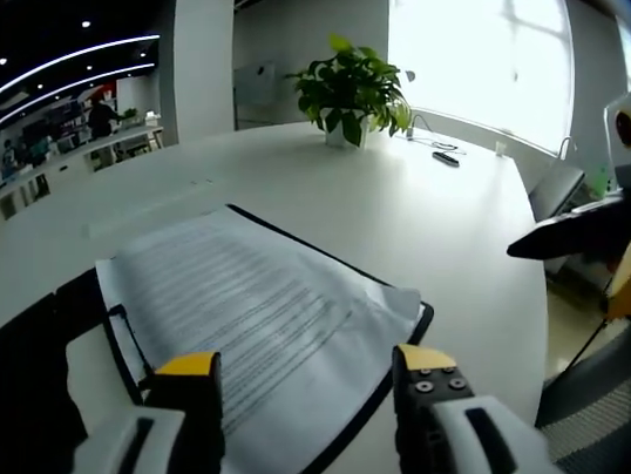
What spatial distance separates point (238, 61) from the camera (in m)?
2.92

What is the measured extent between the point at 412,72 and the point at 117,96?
6702 millimetres

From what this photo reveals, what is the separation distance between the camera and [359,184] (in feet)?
1.54

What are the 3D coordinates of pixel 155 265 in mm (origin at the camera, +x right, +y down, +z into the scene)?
(-169, 30, 221)

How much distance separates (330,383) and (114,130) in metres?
4.79

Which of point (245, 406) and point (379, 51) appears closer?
point (245, 406)

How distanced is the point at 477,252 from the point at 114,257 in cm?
47.3

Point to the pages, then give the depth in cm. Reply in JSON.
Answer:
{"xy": [267, 310], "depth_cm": 19.0}

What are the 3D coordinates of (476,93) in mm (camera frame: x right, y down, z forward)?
(1399, -1229, 1516)

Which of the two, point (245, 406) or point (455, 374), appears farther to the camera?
point (245, 406)

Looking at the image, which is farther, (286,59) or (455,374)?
(286,59)

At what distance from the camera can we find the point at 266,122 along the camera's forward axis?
122.54 inches

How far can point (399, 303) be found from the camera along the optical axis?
0.636 ft

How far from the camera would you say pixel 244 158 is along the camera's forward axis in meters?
0.61

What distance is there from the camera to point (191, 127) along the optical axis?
91.03 inches

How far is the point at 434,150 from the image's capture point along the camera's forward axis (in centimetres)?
88.1

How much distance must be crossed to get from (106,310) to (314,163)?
51.9 cm

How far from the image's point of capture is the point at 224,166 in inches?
22.04
